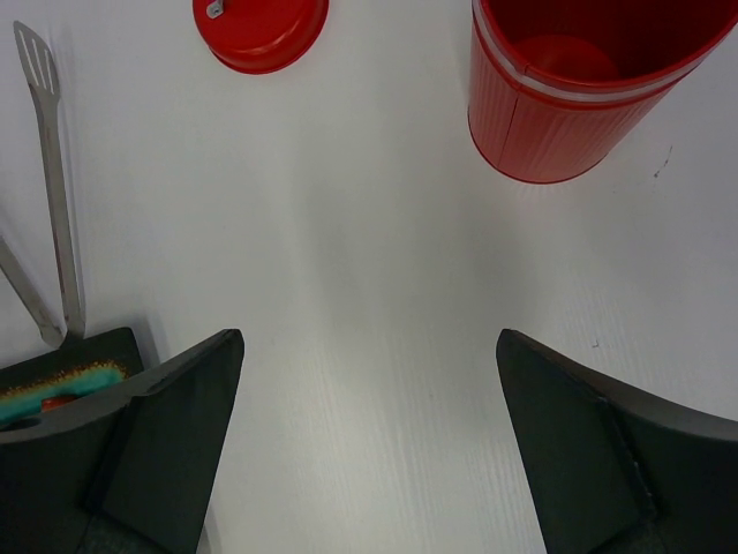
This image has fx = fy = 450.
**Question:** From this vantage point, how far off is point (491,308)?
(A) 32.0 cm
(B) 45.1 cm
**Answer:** A

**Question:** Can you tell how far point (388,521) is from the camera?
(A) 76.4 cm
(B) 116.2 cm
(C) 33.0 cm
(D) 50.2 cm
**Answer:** C

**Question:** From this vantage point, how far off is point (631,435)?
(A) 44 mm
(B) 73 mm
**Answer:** B

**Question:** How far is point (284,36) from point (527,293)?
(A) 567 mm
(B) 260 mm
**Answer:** B

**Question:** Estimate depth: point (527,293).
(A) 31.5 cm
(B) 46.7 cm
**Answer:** A

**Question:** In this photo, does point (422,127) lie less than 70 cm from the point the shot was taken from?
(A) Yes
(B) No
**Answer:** A

